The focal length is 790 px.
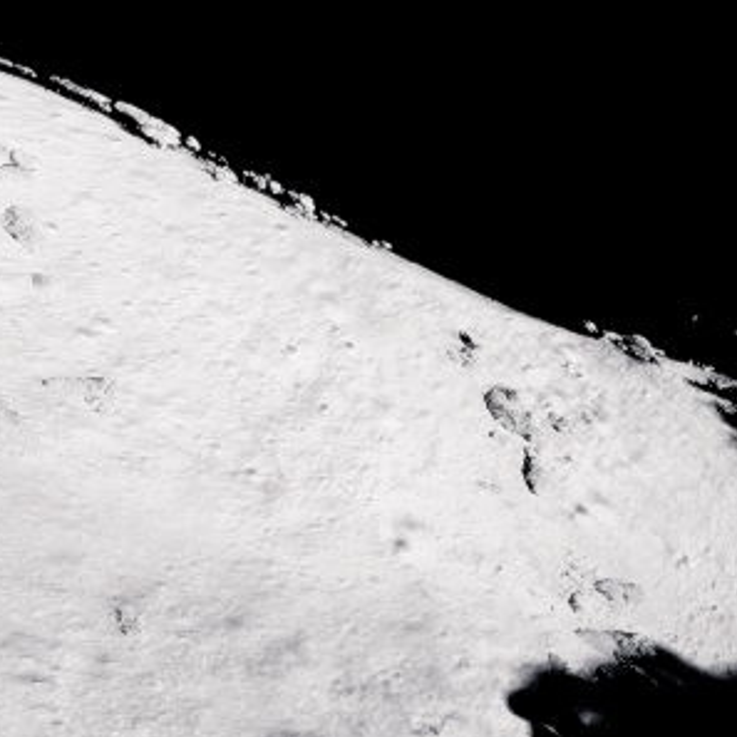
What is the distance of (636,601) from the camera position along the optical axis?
889 inches

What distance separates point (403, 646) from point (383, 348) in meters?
15.3

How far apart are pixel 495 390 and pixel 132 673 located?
71.6 feet

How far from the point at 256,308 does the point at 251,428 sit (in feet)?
21.9

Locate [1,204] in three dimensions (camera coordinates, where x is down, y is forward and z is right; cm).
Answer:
(-426, 2144, -969)

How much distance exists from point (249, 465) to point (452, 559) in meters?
5.86

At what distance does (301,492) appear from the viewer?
1948 centimetres

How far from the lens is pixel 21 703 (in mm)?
8689

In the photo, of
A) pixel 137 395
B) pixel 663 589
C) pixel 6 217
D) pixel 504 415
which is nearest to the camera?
pixel 137 395

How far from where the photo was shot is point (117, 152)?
29.5 meters

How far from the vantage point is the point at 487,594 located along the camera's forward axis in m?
19.4

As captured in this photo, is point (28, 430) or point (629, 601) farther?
point (629, 601)

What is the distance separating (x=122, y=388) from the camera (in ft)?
61.1

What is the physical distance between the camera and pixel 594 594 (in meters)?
22.2

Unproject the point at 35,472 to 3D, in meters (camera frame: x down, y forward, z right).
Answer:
(1.84, 13.71, -5.73)

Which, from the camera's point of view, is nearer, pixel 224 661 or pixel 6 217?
pixel 224 661

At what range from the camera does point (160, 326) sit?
73.0 feet

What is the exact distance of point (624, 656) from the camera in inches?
757

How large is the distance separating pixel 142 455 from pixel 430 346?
16721mm

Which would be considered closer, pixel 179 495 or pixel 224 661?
pixel 224 661

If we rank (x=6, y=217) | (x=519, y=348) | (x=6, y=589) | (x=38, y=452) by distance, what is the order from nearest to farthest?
(x=6, y=589)
(x=38, y=452)
(x=6, y=217)
(x=519, y=348)

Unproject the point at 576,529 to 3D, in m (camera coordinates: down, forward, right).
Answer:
(5.24, 25.14, 6.71)

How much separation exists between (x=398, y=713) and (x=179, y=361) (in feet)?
38.4
